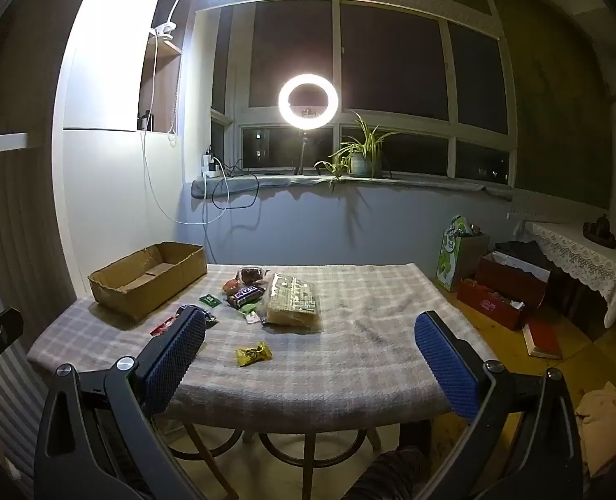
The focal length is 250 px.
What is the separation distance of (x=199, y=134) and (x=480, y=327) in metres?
1.43

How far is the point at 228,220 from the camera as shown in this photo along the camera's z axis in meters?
1.02

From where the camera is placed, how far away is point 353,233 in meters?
1.02

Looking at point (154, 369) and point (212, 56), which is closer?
point (154, 369)

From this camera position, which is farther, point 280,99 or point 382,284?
point 280,99

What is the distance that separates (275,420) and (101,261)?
23.57 inches

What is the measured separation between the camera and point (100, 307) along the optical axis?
15.35 inches

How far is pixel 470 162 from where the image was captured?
5.254ft

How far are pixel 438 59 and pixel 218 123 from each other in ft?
5.68

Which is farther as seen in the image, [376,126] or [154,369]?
[376,126]

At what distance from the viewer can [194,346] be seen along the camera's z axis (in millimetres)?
97

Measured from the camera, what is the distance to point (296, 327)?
0.40 m

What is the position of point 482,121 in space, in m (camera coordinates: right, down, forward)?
(1.410, -1.015, 1.480)

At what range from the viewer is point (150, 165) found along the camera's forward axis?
71.3cm

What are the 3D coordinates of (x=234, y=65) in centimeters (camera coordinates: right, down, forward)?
(-53.1, -131.3, 140.5)

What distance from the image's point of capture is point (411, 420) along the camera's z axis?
0.24 m

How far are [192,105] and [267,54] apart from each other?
36.12 inches

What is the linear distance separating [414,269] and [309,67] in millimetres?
1589

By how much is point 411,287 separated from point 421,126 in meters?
1.54

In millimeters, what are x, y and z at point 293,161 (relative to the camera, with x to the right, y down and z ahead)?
(-103, -616, 1689)

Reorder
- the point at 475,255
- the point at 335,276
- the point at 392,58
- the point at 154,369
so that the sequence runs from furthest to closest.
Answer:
1. the point at 392,58
2. the point at 475,255
3. the point at 335,276
4. the point at 154,369

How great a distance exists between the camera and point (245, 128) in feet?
5.22

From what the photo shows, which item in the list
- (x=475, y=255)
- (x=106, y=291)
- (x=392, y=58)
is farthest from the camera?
(x=392, y=58)
